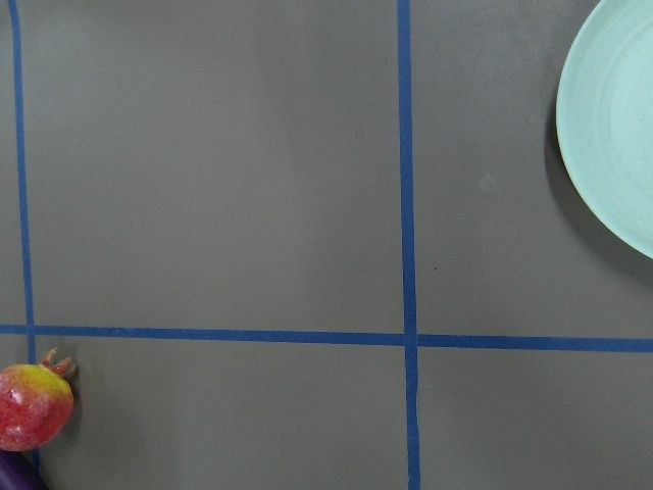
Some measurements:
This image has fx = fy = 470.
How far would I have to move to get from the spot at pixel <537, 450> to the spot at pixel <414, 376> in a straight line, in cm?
10.6 cm.
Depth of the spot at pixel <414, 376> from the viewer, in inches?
15.2 in.
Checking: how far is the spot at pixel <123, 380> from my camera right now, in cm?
46.5 cm.
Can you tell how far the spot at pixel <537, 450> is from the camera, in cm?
36.2 cm.
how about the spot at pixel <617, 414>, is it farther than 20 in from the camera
No.
